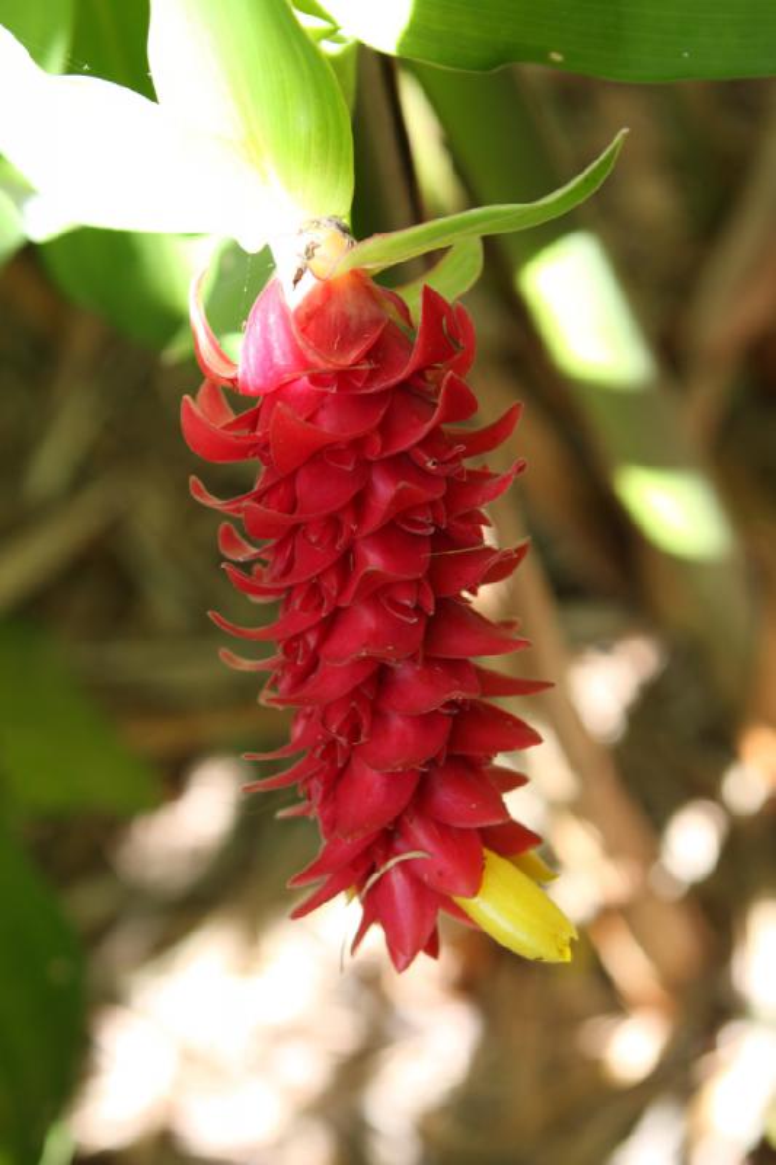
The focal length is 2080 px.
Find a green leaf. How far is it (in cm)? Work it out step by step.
Position in the image: (482, 220)
Endpoints: (342, 267), (613, 165)
Size in the image = √((613 - 342)² + (267 - 165)²) = 290 px
Real size ≈ 5.4 cm
Distance = focal length · real size / size in the image = 2080 · 5.4 / 290 = 38.7 cm
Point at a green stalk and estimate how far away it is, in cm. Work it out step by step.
Position in the image: (603, 372)
Endpoints: (463, 74), (738, 695)
Size in the image = √((738 - 463)² + (695 - 74)²) = 679 px
Real size ≈ 20.6 cm
Distance = focal length · real size / size in the image = 2080 · 20.6 / 679 = 63.1 cm
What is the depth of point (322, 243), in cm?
40.9
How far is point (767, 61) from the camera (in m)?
0.431
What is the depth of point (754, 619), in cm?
75.6
